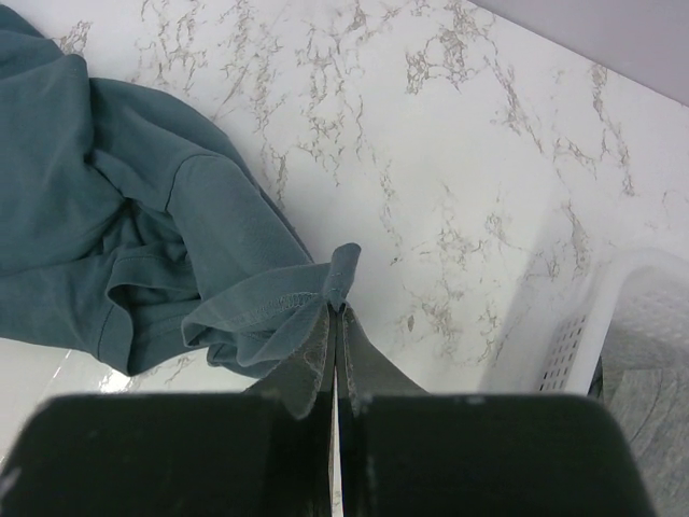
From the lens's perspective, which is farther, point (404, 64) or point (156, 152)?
point (404, 64)

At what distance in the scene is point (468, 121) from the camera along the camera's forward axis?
1.349ft

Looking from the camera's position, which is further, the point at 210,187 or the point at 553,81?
the point at 553,81

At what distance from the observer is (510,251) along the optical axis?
1.258 feet

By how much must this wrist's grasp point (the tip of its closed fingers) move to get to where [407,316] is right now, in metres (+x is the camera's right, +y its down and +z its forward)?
(0.057, 0.027, 0.210)

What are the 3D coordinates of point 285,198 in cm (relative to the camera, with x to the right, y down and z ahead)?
(-5.0, -5.4, 37.2)

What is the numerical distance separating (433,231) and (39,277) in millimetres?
313

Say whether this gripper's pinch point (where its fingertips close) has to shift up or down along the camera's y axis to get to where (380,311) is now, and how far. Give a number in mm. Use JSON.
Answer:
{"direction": "down", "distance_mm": 24}

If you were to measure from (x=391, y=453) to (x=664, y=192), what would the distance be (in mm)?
507

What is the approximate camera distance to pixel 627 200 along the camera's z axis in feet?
1.343

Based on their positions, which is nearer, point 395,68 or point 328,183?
point 328,183

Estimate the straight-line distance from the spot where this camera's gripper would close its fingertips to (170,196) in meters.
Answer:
0.205

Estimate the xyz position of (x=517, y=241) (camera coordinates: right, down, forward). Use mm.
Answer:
(161, -16, 386)

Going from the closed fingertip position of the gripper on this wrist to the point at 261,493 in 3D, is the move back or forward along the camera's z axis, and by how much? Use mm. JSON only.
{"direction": "back", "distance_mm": 117}

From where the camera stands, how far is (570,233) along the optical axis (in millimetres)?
394

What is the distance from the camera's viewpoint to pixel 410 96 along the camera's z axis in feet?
1.347

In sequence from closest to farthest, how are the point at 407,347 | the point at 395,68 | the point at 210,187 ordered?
1. the point at 210,187
2. the point at 407,347
3. the point at 395,68

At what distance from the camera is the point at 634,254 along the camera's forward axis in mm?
280

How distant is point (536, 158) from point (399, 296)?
0.197m

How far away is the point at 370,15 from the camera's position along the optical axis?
428 millimetres

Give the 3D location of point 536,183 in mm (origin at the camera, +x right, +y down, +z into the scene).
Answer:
(187, -73, 403)

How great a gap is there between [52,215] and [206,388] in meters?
0.174

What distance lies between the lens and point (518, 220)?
1.285 ft

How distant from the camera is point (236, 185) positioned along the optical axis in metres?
0.273

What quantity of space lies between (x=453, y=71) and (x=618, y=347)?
29.6cm

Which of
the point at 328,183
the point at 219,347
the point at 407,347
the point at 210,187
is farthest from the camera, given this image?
the point at 328,183
